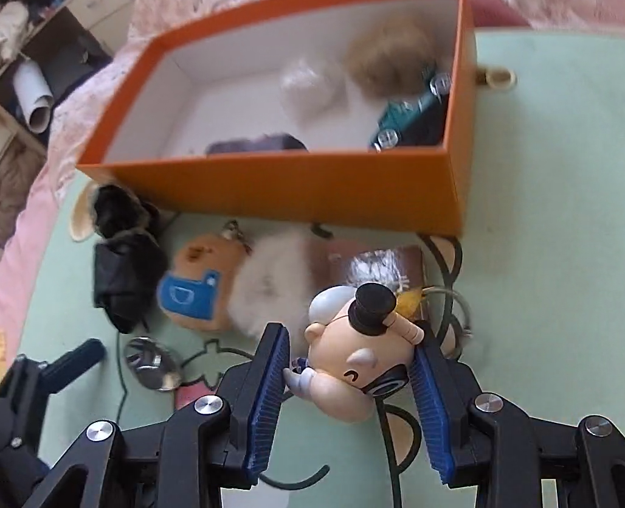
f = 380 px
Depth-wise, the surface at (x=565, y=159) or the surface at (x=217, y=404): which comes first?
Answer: The surface at (x=217, y=404).
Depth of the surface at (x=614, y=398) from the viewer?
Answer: 0.108 m.
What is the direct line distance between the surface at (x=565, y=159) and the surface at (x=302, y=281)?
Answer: 0.144 m.
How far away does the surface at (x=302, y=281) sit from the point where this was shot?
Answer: 0.158 m.
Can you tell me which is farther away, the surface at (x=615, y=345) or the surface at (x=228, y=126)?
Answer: The surface at (x=228, y=126).
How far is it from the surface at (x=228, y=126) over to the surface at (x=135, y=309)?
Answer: 0.141 m.
